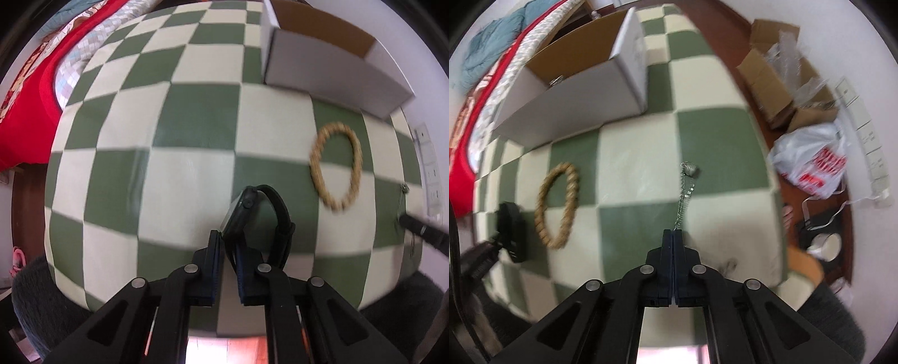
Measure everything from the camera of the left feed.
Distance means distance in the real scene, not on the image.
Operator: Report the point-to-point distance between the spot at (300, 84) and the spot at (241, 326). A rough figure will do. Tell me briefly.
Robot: 236 millimeters
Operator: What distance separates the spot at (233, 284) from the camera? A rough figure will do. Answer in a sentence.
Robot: Its depth is about 121 millimeters.
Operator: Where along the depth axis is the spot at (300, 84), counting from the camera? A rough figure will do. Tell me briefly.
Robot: Approximately 140 millimeters.
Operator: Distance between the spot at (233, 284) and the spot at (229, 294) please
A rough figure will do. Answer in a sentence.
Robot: I get 10 millimeters.
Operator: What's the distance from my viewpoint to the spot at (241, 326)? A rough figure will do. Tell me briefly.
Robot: About 114 millimeters from the camera.
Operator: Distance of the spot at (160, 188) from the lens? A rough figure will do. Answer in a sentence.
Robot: It's about 136 millimeters away.
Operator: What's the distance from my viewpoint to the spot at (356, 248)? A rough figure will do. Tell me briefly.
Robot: About 122 millimeters.
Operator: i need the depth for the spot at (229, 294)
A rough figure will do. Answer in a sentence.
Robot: It's 120 millimeters away.
